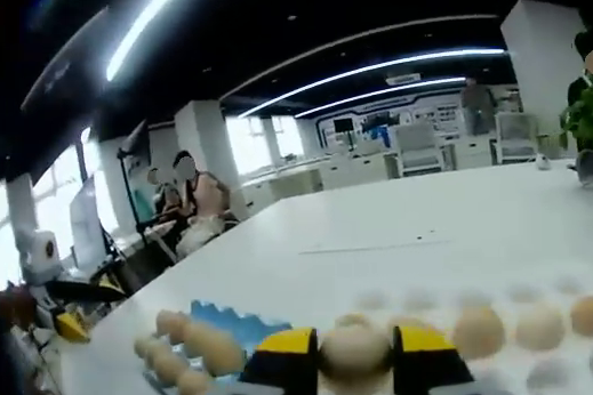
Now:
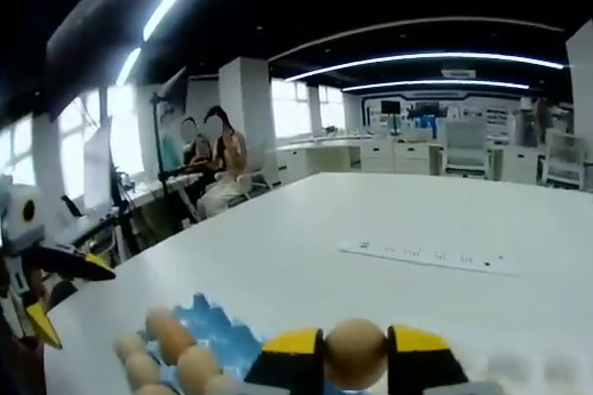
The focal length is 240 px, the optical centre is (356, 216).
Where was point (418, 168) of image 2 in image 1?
[376, 177]
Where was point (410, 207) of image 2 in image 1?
[360, 209]
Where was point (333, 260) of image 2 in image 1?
[297, 259]
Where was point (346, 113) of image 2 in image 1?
[303, 139]
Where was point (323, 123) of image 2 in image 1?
[282, 153]
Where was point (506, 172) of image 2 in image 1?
[461, 164]
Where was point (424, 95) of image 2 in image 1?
[374, 106]
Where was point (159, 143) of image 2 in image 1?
[131, 196]
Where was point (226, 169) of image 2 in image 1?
[198, 212]
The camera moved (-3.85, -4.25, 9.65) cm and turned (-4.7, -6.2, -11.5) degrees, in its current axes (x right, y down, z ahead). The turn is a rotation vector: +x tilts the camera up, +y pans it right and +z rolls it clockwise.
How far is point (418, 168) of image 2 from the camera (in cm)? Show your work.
Same point in image 1: (376, 177)
Lens distortion: small
Corrected for the turn = (376, 177) rotated by (4.7, 6.2, 11.5) degrees = (413, 163)
Shift in x = 413 − 418 = -5 px, too small to triangulate
Estimated depth ≈ 242.2 cm
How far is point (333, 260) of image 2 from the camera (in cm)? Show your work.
Same point in image 1: (297, 259)
Lens distortion: small
Corrected for the turn = (297, 259) rotated by (4.7, 6.2, 11.5) degrees = (319, 229)
Shift in y = 229 − 260 = -31 px
Pixels from centre = 229 − 216 = 13 px
Depth = (focal length × move down − pixels from centre × move ahead) ÷ shift = (240 × (-4.25) − 13 × 9.65) ÷ (-31) = (-1020 − 125.45) ÷ (-31) = -1145.45 ÷ (-31) = 37.0 cm
